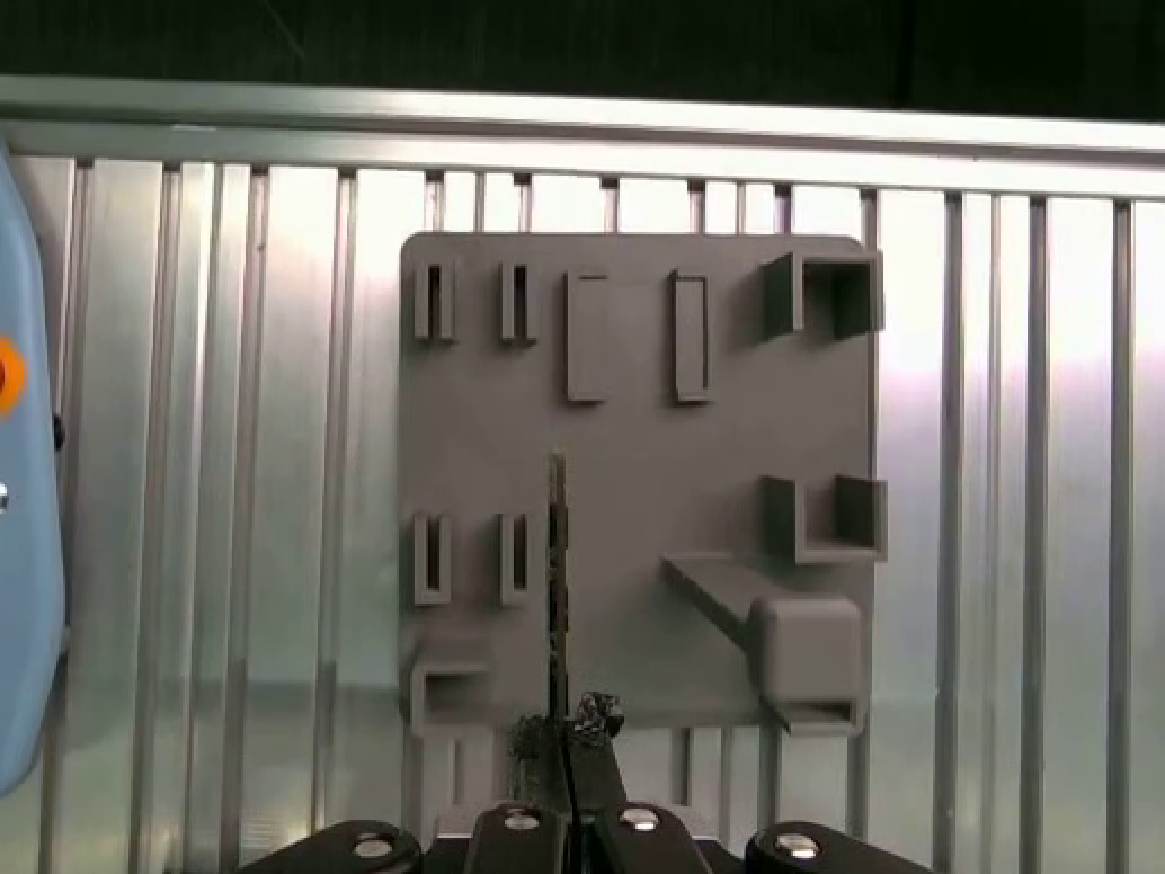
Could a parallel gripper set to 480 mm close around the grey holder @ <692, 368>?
Yes
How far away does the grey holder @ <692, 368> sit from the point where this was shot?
It's 38.6 cm away.
